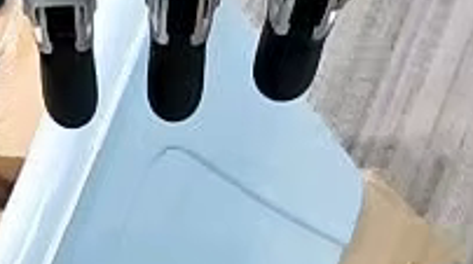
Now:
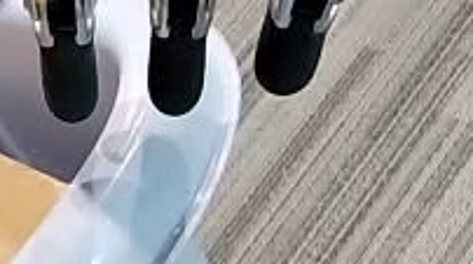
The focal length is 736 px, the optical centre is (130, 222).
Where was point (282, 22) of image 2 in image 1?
on the gripper
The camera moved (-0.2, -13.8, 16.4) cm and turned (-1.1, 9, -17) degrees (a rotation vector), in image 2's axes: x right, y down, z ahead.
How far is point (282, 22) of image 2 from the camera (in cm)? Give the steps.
Same point in image 1: it moves with the camera, so can't triangulate
Depth ≈ 15.0 cm
